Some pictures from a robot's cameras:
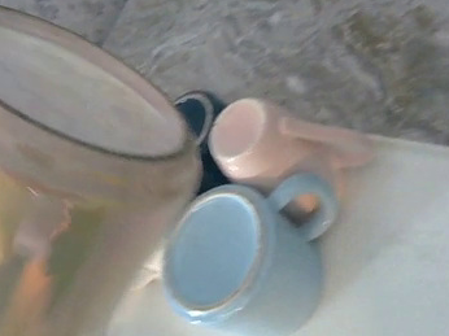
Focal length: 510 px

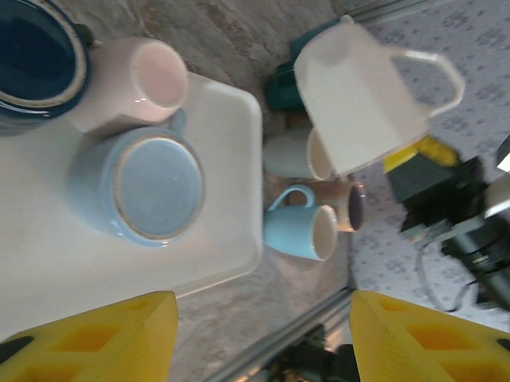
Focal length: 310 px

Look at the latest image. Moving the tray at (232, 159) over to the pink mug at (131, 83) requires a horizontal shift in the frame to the left.
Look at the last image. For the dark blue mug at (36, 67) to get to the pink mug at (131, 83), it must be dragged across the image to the right.
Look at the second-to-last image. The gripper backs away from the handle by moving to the left.
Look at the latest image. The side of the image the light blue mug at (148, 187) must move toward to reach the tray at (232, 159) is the right.
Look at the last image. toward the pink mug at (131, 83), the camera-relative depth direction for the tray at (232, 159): closer
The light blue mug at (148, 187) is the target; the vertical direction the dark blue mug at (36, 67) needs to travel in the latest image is down.
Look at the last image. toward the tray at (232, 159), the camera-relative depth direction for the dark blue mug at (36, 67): farther
